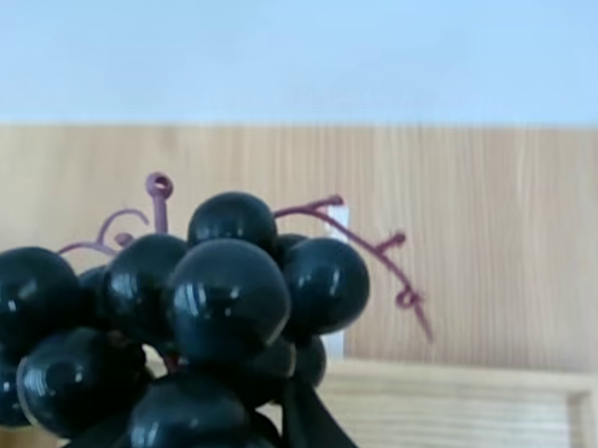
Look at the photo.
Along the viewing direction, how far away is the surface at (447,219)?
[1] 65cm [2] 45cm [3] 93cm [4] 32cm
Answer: 4
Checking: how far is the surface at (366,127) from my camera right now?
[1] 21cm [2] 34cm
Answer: 2
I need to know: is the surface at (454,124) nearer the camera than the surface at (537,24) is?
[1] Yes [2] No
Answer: 2
